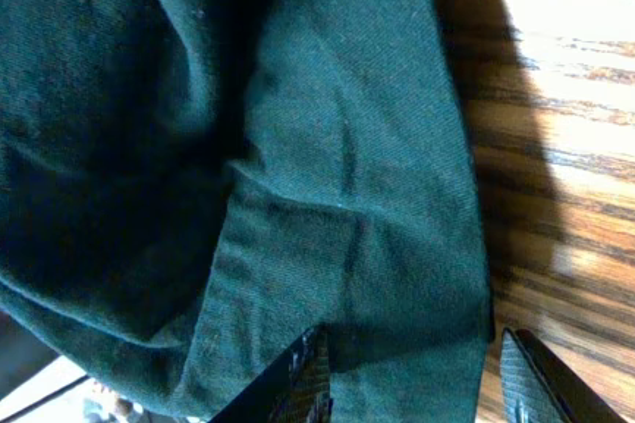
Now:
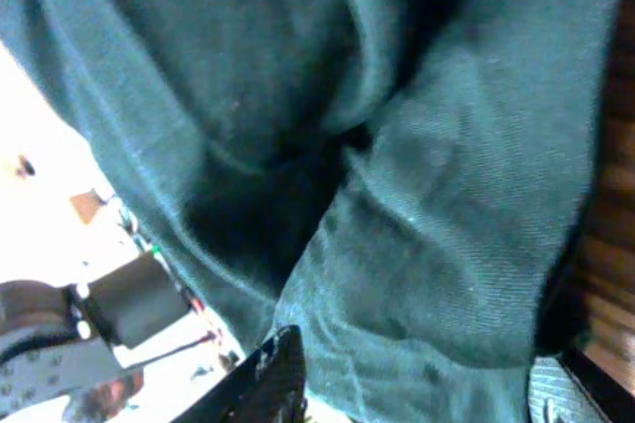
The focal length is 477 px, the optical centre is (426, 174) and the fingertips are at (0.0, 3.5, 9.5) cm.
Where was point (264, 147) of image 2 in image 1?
[83, 142]
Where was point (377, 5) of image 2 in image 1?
out of view
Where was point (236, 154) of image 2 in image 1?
[49, 153]
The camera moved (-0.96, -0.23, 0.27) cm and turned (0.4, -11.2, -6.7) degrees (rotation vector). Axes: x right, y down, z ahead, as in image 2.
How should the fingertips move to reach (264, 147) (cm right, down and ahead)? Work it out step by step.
Same point in image 1: (83, 142)
Lens distortion: too large to triangulate
Depth by eye ≈ 10.0 cm
Right of the camera = (x - centre x) × depth / focal length = (264 - 426) × 10.0 / 477 = -3.4 cm
Down from the camera = (y - centre y) × depth / focal length = (147 - 174) × 10.0 / 477 = -0.6 cm
From the fingertips = (right, down, depth) - fingertips = (-3.4, -0.6, 10.0) - (0.0, 3.5, 9.5) = (-3.4, -4.1, 0.5) cm
If I closed now, would that point be between the fingertips? no
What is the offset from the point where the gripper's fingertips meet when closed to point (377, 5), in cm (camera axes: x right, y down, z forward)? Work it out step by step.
Same point in image 1: out of view, so can't triangulate
Depth by eye ≈ 7.9 cm
Right of the camera = (x - centre x) × depth / focal length = (377 - 426) × 7.9 / 477 = -0.8 cm
Down from the camera = (y - centre y) × depth / focal length = (5 - 174) × 7.9 / 477 = -2.8 cm
From the fingertips = (right, down, depth) - fingertips = (-0.8, -2.8, 7.9) - (0.0, 3.5, 9.5) = (-0.8, -6.3, -1.6) cm
If I closed now, would that point be between the fingertips? no
